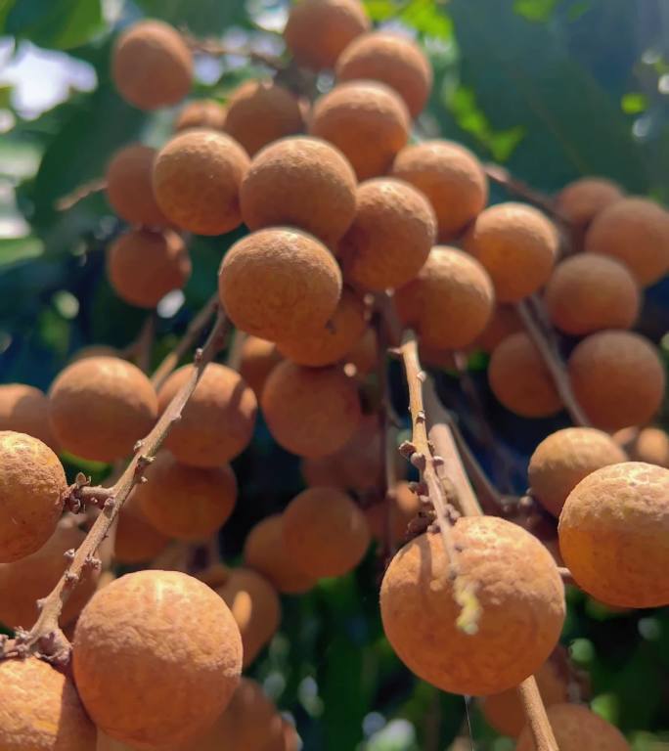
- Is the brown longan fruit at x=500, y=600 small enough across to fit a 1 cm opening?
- No.
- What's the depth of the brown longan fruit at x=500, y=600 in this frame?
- The brown longan fruit at x=500, y=600 sits about 7.5 in away.
